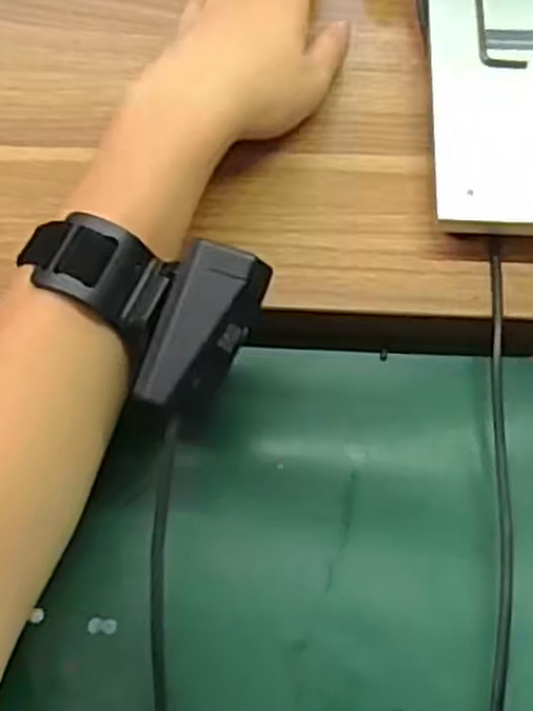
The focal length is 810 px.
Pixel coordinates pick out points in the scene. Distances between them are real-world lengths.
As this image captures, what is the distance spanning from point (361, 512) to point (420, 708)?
0.079 meters

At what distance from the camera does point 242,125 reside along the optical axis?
0.372 meters

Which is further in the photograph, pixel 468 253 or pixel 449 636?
pixel 468 253

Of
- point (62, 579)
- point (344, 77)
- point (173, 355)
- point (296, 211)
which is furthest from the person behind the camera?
point (344, 77)

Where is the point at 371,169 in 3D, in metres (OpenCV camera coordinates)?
(0.054, -0.096, 0.416)

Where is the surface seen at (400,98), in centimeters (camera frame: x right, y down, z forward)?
(7.3, -14.0, 43.7)

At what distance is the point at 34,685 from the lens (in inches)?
13.06

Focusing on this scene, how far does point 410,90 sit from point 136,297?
20.9 cm

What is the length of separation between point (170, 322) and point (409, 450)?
5.00 inches

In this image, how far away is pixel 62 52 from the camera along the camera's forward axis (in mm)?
461

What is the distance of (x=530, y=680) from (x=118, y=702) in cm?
16.3

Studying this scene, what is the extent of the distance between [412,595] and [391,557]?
0.017m

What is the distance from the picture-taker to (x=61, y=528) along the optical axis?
1.080 ft

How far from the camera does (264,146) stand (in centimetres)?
41.8

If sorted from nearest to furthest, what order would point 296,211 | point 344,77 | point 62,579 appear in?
point 62,579 → point 296,211 → point 344,77

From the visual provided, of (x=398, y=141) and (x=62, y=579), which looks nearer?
(x=62, y=579)

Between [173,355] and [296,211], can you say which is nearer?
[173,355]

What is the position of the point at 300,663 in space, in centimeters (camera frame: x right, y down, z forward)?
(1.4, 12.4, 34.1)

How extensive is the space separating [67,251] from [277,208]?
120 mm

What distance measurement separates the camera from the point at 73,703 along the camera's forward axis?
0.334 metres

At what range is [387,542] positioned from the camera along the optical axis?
357mm

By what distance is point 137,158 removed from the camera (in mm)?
338

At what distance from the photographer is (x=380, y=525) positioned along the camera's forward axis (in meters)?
0.360
